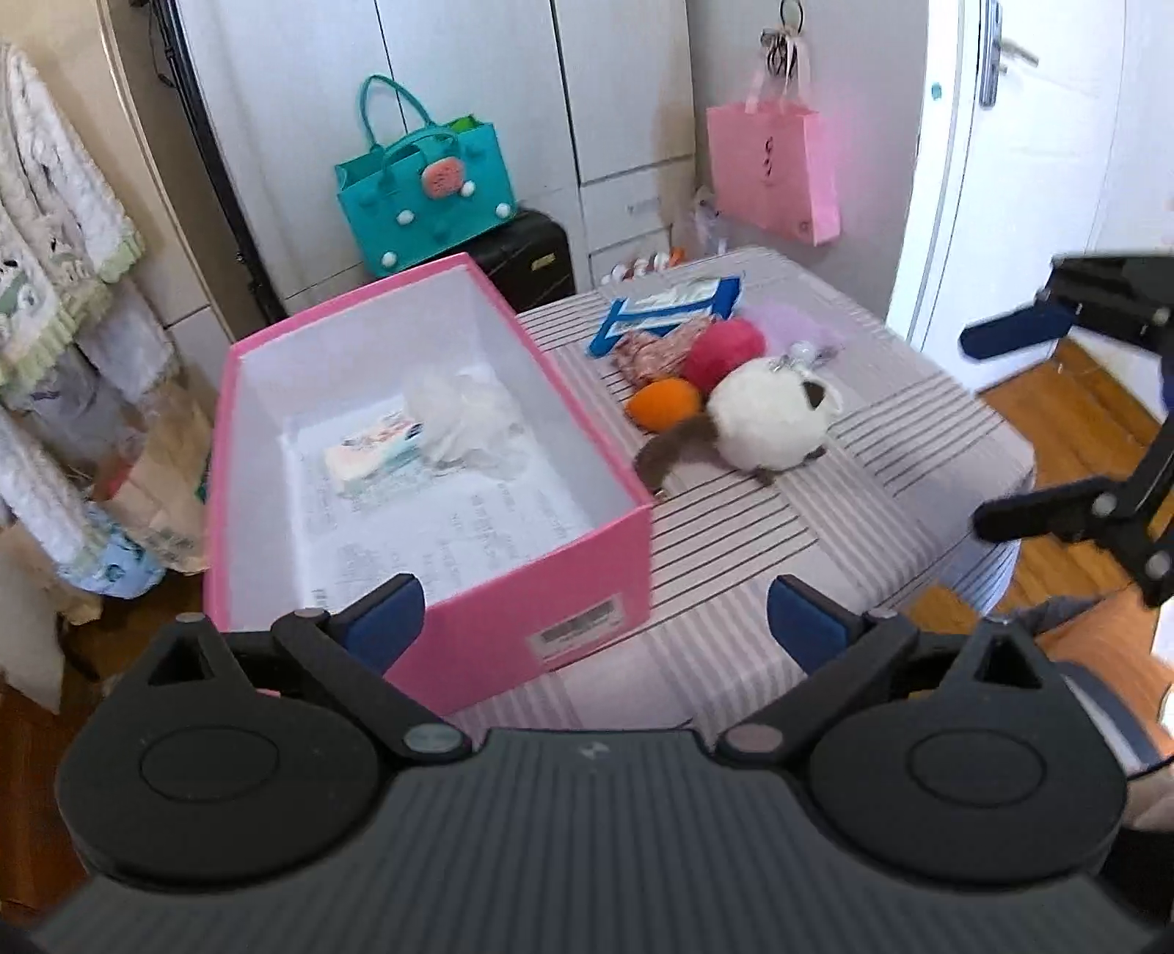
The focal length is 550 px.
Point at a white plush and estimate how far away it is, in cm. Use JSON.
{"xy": [768, 425], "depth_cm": 32.6}
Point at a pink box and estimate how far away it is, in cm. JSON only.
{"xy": [552, 584], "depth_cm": 22.0}
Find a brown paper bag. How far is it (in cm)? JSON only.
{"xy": [152, 494], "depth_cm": 78.2}
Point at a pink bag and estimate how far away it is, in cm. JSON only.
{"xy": [768, 150], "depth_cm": 92.9}
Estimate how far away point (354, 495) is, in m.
0.380
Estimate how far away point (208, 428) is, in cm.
98.1
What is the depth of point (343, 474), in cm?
37.0
